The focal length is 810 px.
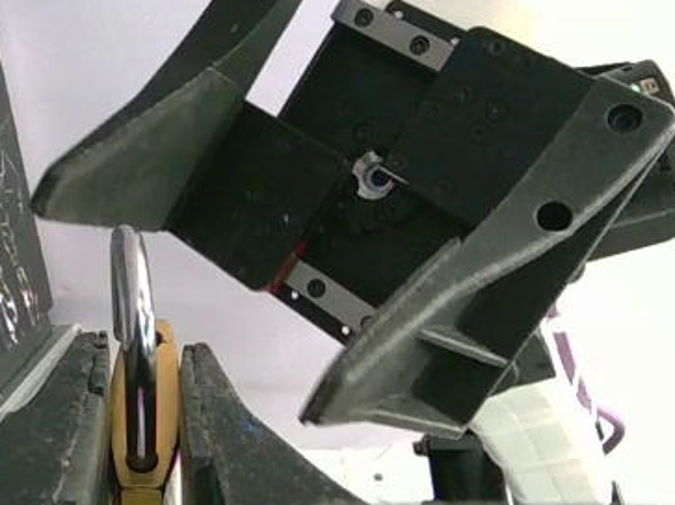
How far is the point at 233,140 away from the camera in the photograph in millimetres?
256

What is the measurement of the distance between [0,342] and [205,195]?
47.9cm

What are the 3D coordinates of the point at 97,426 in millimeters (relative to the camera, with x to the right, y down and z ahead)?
(-29, 21, 94)

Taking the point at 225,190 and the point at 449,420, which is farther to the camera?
the point at 225,190

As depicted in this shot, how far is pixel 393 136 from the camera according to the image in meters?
0.258

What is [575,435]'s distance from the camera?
473 mm

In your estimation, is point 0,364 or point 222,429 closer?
point 222,429

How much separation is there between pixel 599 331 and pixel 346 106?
62.8cm

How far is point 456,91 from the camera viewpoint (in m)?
0.243

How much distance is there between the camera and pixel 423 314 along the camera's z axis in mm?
183

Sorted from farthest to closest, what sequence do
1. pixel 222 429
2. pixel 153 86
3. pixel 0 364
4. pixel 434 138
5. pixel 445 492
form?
pixel 0 364, pixel 445 492, pixel 434 138, pixel 153 86, pixel 222 429

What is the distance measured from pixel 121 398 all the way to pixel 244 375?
0.760m

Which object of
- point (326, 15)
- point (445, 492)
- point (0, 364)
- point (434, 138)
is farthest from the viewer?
point (326, 15)

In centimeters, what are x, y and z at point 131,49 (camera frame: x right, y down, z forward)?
(-19.9, -19.8, 75.7)

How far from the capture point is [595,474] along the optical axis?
1.639ft

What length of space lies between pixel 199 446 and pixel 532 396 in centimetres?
35.7

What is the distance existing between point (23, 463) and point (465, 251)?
0.134m

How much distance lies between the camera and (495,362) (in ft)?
0.740

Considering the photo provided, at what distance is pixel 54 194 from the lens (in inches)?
7.20

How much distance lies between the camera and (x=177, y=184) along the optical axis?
240 millimetres

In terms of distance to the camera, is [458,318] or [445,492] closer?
[458,318]

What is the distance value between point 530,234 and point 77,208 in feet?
0.360

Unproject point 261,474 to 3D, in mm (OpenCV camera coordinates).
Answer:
(-8, 23, 84)
